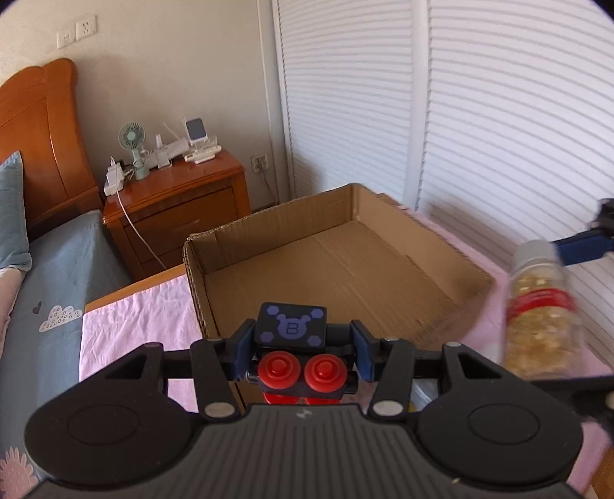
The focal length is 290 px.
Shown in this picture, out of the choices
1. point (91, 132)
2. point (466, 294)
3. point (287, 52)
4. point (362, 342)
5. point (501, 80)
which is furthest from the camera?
point (287, 52)

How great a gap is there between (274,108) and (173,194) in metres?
0.68

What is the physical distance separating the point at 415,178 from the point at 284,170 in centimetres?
84.0

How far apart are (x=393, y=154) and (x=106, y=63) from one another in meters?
1.09

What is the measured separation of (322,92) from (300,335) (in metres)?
0.98

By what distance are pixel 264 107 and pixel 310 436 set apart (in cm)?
133.4

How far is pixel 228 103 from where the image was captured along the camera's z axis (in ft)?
3.51

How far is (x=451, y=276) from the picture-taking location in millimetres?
276

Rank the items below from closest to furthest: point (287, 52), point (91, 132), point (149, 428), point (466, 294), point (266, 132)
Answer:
point (149, 428) → point (466, 294) → point (91, 132) → point (287, 52) → point (266, 132)

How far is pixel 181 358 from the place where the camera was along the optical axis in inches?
3.59

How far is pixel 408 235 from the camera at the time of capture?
328mm

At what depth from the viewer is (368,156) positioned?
82.8 cm

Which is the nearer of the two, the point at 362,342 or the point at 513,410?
the point at 513,410

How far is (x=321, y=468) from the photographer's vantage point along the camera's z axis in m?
0.04

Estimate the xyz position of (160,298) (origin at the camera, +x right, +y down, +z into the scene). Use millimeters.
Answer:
(-190, 55, 346)

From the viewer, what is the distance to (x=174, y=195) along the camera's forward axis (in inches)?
30.78

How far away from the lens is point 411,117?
0.57 m

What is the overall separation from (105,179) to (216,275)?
0.90 m

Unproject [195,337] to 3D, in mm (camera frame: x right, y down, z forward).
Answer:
(-121, 90, 297)

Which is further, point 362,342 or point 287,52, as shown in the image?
point 287,52

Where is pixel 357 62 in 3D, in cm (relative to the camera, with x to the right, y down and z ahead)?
(15.7, -55.8, 67.1)

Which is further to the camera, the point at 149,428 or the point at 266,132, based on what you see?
the point at 266,132

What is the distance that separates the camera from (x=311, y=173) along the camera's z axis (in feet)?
3.94
